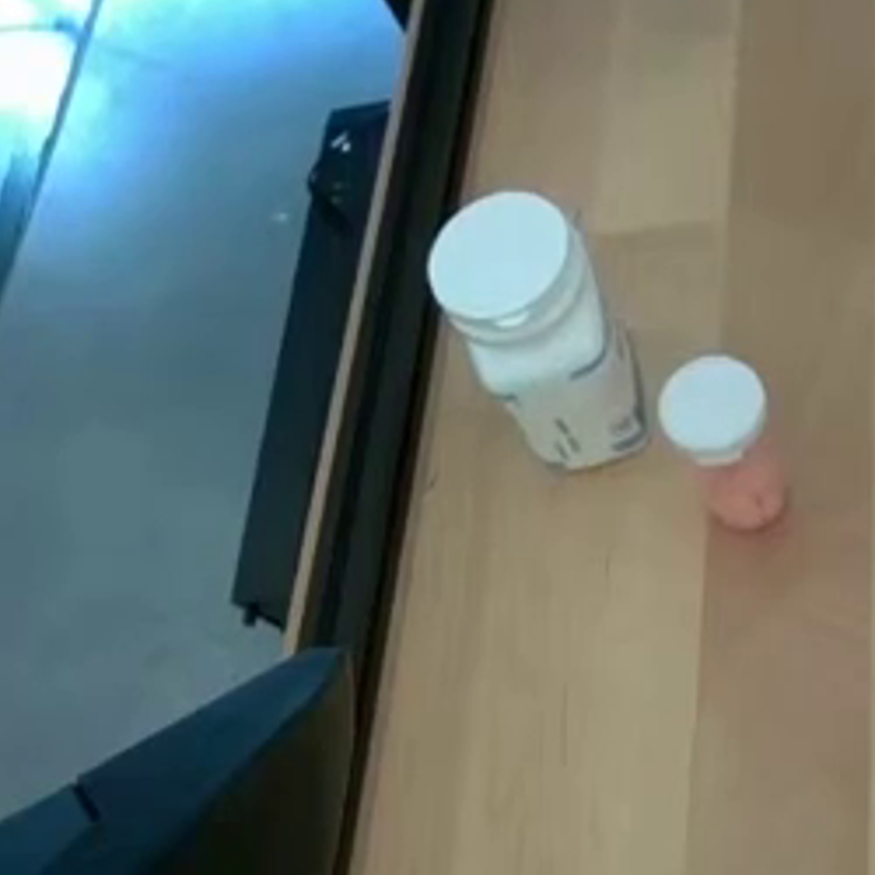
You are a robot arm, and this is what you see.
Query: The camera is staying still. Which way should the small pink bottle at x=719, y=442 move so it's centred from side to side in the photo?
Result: left
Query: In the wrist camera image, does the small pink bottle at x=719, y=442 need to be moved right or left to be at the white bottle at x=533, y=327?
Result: left
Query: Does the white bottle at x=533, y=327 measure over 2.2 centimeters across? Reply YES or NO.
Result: YES
